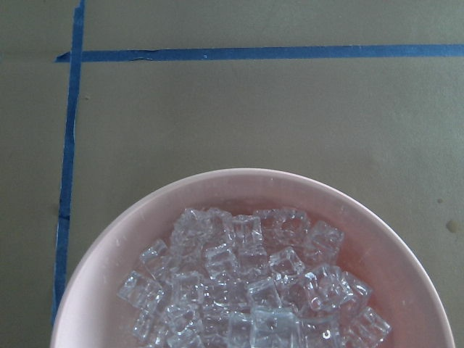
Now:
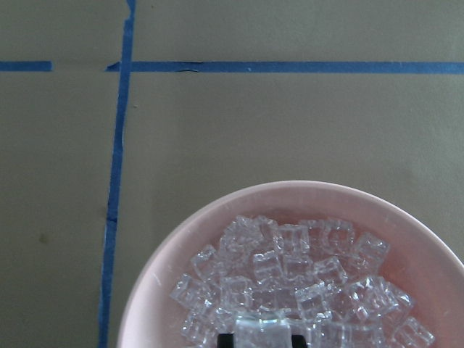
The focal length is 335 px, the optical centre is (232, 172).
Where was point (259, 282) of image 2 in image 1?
[212, 277]
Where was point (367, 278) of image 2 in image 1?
[322, 267]
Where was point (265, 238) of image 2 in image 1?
[217, 230]
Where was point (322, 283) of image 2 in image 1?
[278, 275]
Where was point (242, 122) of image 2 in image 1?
[198, 111]
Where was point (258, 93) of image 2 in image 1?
[214, 81]
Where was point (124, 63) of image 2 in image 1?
[74, 53]
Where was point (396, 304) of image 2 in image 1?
[351, 293]
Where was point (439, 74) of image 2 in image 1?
[399, 57]
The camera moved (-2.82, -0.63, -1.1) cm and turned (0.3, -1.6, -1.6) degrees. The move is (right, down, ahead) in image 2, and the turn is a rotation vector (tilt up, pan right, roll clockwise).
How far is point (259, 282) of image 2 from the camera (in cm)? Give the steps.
In image 1: (212, 277)
Lens distortion: small
With the camera's turn undone = (212, 277) rotated by (-0.3, 1.6, 1.6) degrees = (218, 278)
Disparity in x = 218 − 259 = -41 px
Pixels from centre = 218 − 232 = -14 px
Depth = (focal length × move right − pixels from centre × move ahead) / disparity = (335 × (-2.82) − (-14) × (-1.1)) / (-41) = (-944.7 − 15.4) / (-41) = -960.1 / (-41) = 23.4 cm
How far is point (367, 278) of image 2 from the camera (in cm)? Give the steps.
In image 1: (322, 267)
Lens distortion: small
With the camera's turn undone = (322, 267) rotated by (-0.3, 1.6, 1.6) degrees = (330, 272)
Disparity in x = 330 − 367 = -37 px
Pixels from centre = 330 − 232 = 98 px
Depth = (focal length × move right − pixels from centre × move ahead) / disparity = (335 × (-2.82) − 98 × (-1.1)) / (-37) = (-944.7 − (-107.8)) / (-37) = -836.9 / (-37) = 22.6 cm
